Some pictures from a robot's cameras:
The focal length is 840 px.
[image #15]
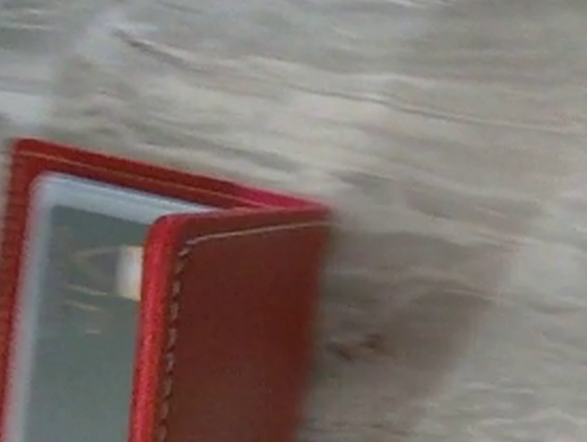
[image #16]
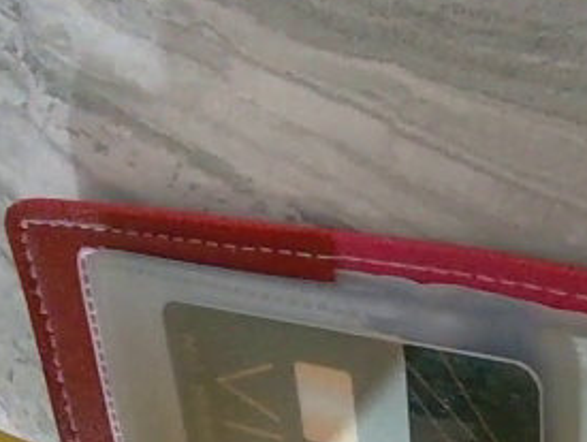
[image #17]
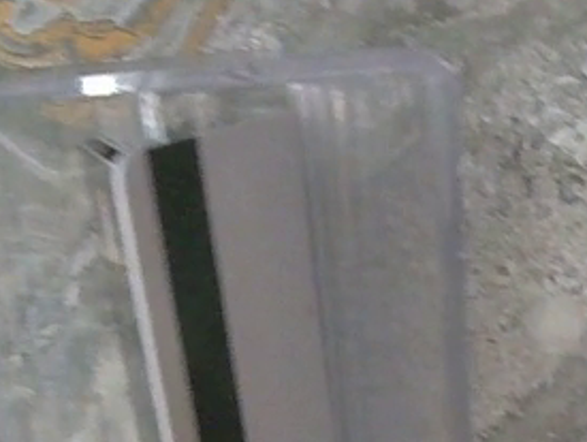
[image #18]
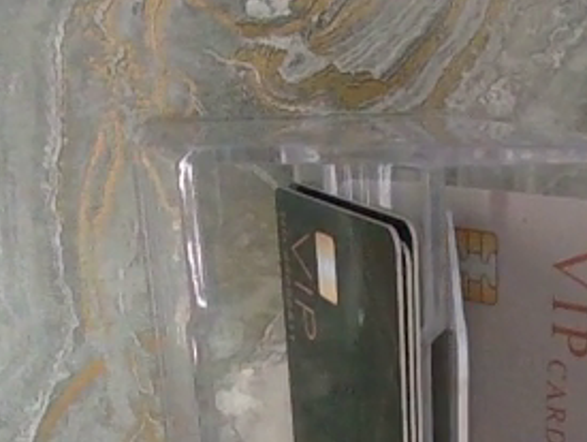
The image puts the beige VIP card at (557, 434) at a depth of 0.115 m.
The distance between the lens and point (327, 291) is 0.137 m.
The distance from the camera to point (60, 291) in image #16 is 0.136 m.
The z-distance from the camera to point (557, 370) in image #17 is 0.156 m.
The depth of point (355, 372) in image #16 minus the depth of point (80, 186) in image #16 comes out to -0.036 m.
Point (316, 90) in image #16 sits 0.102 m from the camera.
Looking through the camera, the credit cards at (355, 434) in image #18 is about 0.133 m away.
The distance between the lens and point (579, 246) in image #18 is 0.109 m.
